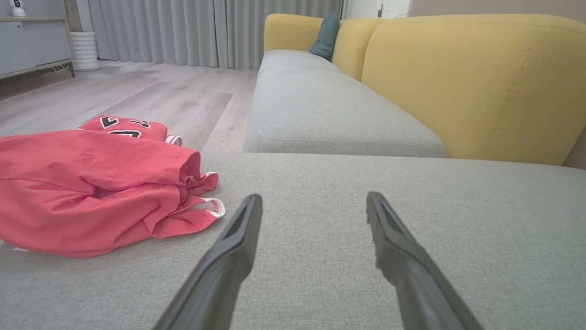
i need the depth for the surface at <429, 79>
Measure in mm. Maybe 887 millimeters.
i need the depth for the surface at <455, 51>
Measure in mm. Maybe 764 millimeters.
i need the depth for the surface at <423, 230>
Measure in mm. Maybe 290 millimeters.
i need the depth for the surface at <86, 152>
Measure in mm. Maybe 282 millimeters.
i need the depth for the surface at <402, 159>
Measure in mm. Maybe 497 millimeters.
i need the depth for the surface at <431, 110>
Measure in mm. Maybe 855 millimeters.
